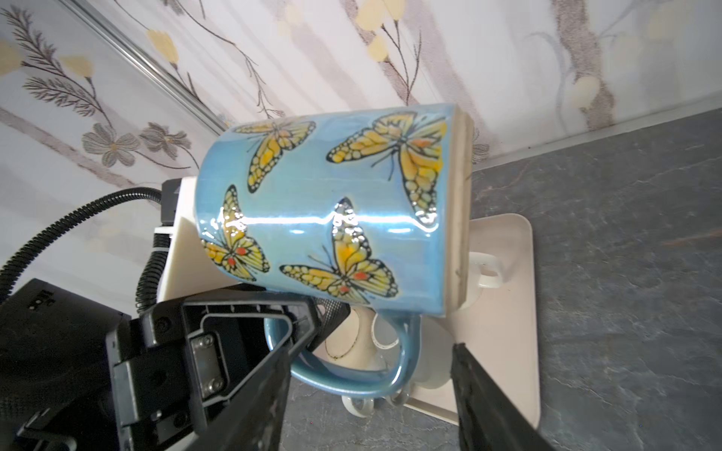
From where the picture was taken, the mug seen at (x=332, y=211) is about 0.087 metres away.
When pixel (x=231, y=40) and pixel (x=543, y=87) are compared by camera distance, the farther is pixel (x=231, y=40).
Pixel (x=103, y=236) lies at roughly 0.587 metres from the camera.
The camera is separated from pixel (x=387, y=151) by 0.083 metres.
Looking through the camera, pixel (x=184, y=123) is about 0.718 metres away.
